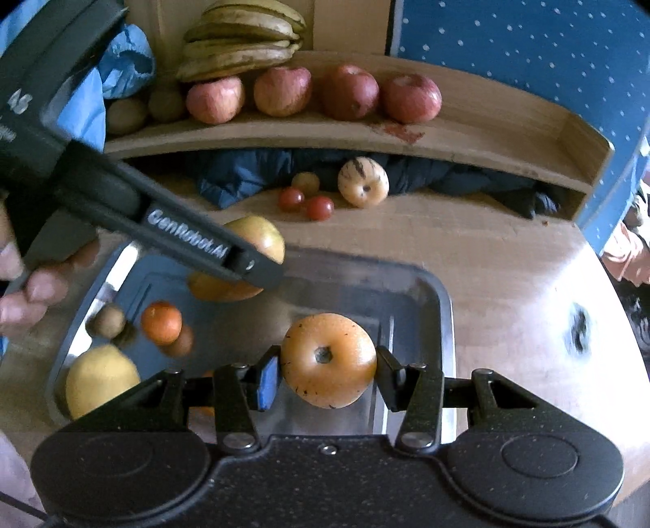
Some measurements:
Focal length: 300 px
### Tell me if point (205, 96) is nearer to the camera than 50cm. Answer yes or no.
yes

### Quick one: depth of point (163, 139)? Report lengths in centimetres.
28.1cm from the camera.

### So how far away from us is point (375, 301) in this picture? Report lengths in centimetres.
The camera is 24.2cm from point (375, 301).

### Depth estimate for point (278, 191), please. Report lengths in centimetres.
Depth: 32.5cm.

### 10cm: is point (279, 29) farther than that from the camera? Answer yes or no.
yes

